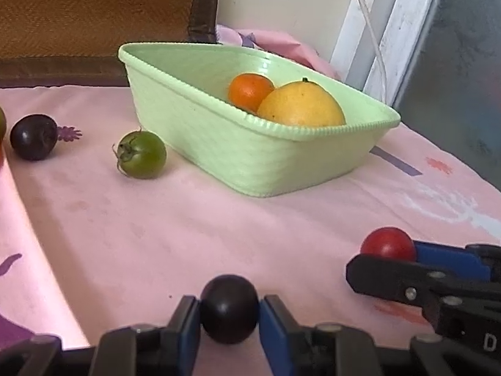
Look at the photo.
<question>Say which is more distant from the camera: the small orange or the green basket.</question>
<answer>The small orange</answer>
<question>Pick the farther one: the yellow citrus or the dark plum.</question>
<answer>The yellow citrus</answer>
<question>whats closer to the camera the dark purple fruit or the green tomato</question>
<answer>The dark purple fruit</answer>
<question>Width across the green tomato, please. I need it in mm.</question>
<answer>30 mm</answer>
